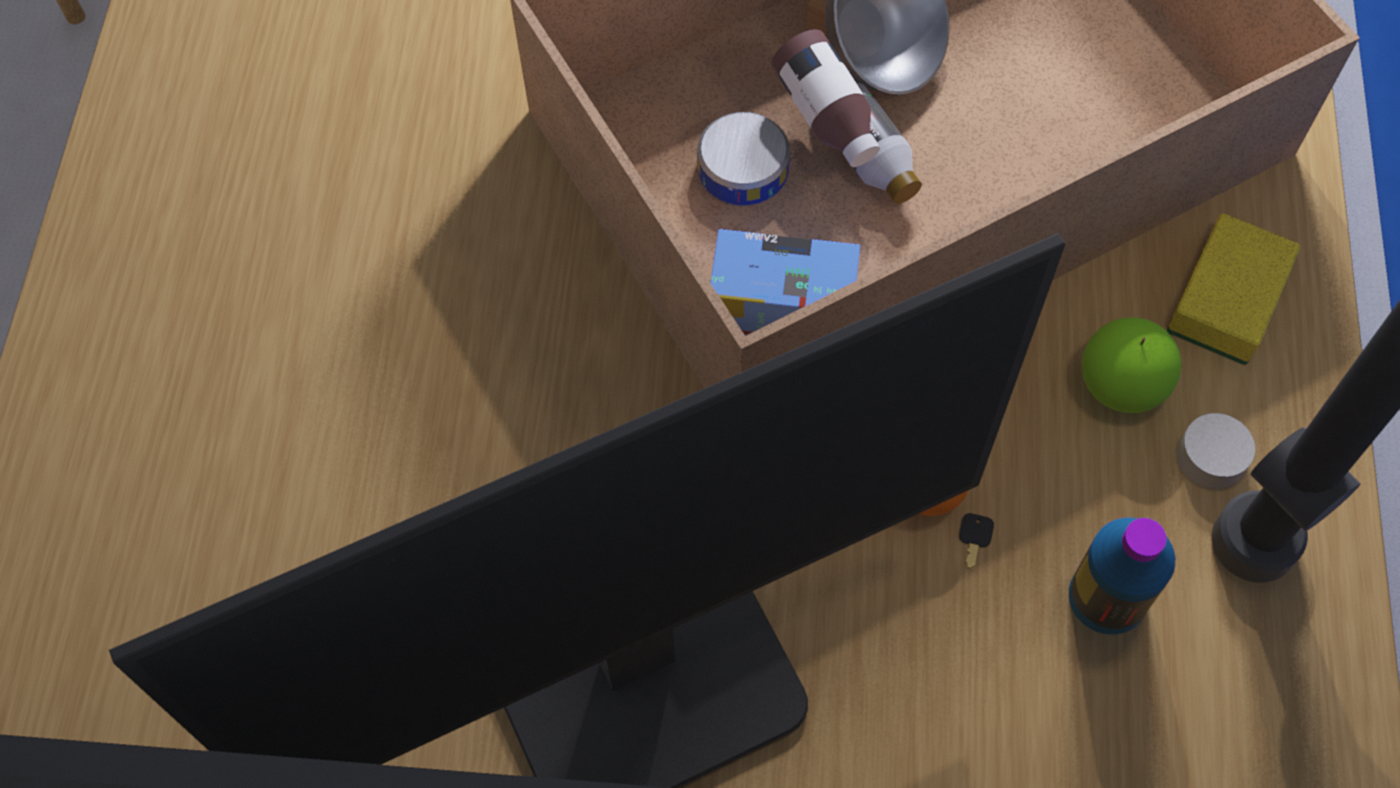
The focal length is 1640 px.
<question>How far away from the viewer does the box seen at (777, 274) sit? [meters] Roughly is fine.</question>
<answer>1.4 m</answer>
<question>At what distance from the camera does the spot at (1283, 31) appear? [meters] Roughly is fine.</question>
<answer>1.5 m</answer>
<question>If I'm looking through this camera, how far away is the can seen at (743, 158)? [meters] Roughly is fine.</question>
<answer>1.5 m</answer>
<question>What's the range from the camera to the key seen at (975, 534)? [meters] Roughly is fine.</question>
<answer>1.4 m</answer>
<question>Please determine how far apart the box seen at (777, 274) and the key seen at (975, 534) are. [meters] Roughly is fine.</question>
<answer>0.3 m</answer>
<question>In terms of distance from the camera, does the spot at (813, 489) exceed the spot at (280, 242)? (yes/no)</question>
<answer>No</answer>
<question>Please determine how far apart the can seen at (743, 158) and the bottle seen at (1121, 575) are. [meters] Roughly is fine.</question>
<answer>0.5 m</answer>
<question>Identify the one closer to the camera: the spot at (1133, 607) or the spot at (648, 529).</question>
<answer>The spot at (648, 529)</answer>
